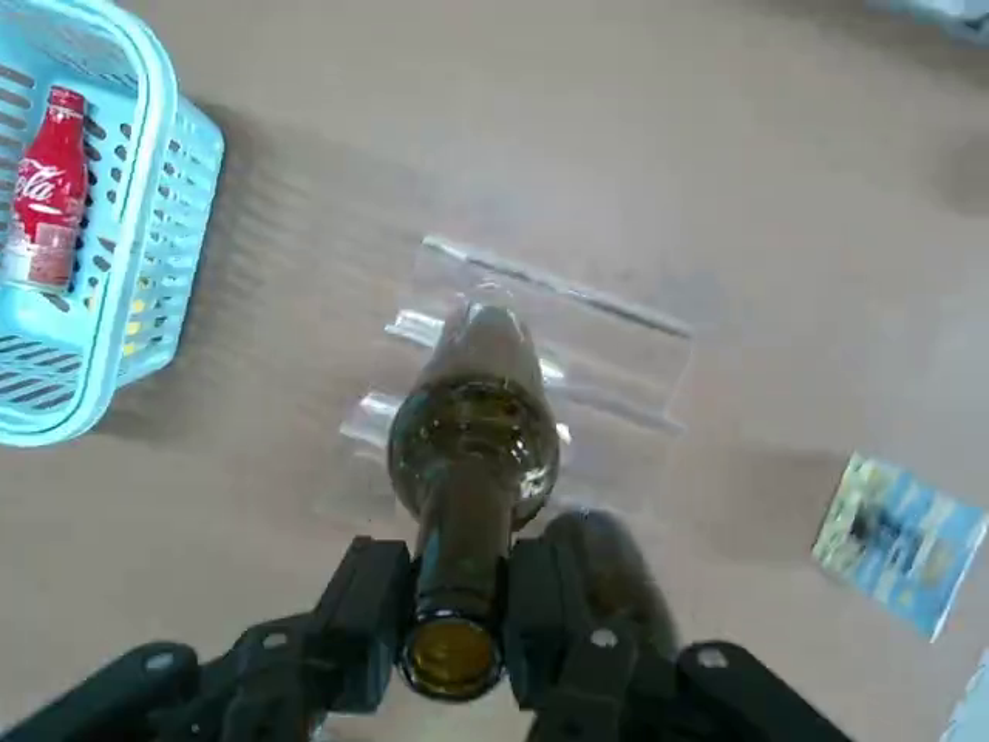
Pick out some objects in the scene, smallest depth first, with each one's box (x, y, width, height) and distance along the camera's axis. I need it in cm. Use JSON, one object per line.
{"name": "light blue plastic basket", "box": [0, 0, 224, 447], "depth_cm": 41.3}
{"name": "red Coca-Cola bottle", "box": [0, 87, 88, 207], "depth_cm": 53.7}
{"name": "blue snack packet", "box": [813, 453, 176, 189], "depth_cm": 55.2}

